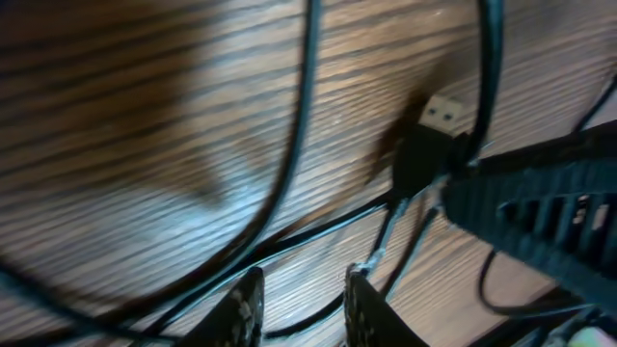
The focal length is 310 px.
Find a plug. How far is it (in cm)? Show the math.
Pixel: (425, 146)
Edges: (407, 200), (441, 96)
Size in the image = √((441 − 407)² + (200 − 96)²) = 109 px
True size ≈ 4.1 cm
Depth = focal length × true size / size in the image = 310 × 4.1 / 109 = 11.7 cm
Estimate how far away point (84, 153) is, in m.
0.080
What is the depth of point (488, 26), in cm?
11.5
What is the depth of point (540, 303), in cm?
33.4
